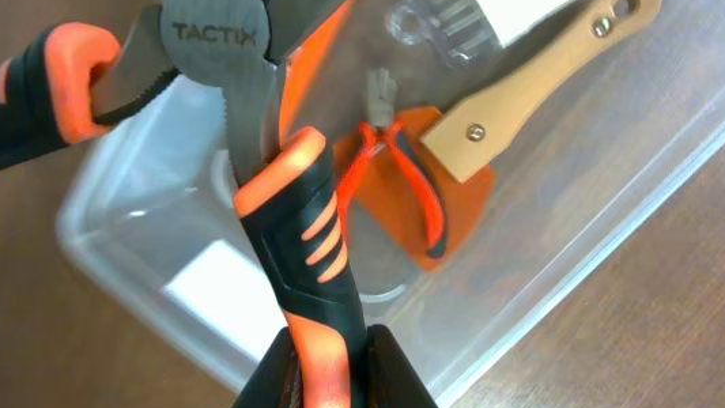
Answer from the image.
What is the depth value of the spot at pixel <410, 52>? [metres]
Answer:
0.251 m
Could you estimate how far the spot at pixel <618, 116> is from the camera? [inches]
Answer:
9.8 in
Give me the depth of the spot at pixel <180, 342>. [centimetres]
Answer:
20.5 cm
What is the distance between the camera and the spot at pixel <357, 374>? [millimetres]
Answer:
80 mm
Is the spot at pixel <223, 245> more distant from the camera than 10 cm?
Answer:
yes
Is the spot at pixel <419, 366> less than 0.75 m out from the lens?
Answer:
yes
